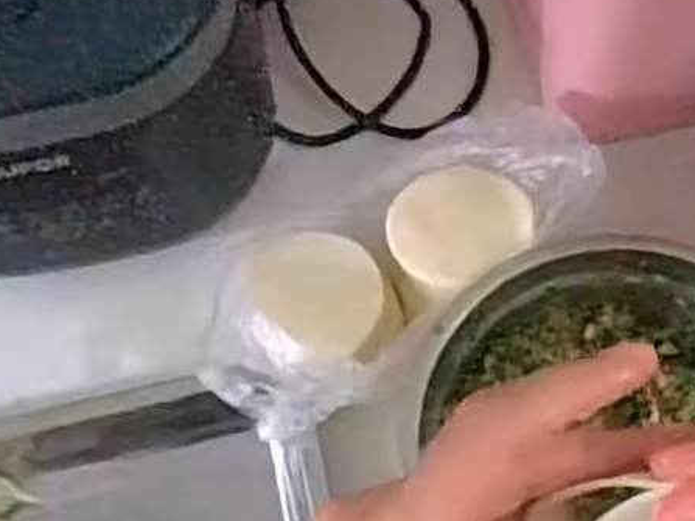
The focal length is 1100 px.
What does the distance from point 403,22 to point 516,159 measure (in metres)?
0.17

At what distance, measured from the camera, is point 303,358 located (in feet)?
1.92

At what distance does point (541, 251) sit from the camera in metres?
0.61

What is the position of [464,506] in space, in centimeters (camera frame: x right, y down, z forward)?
(2.7, 5.6, 24.8)

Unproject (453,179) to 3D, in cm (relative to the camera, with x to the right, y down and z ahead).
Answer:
(6.0, -4.6, 61.9)

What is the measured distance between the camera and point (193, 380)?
1.960 ft

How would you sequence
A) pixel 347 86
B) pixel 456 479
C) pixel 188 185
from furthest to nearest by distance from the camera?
pixel 347 86
pixel 188 185
pixel 456 479

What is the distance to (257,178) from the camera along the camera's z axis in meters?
0.67

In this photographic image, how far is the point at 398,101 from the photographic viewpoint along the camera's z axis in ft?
2.34

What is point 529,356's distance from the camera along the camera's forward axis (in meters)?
0.62

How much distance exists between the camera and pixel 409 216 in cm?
61.6

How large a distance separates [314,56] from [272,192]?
10.6cm

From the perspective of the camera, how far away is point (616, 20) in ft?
2.02

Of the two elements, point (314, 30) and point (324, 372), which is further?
point (314, 30)

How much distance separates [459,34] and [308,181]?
15.6cm

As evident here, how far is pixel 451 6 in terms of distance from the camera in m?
0.74

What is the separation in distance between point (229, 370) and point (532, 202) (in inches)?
7.55

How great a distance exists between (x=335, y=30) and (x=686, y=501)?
53.1cm

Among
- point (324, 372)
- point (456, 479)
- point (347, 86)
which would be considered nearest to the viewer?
point (456, 479)

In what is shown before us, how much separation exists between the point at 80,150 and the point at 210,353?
13.1 centimetres

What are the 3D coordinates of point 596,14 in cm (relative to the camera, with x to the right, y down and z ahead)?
(14.0, -13.8, 61.5)

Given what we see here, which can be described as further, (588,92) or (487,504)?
(588,92)

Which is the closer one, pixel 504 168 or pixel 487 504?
pixel 487 504
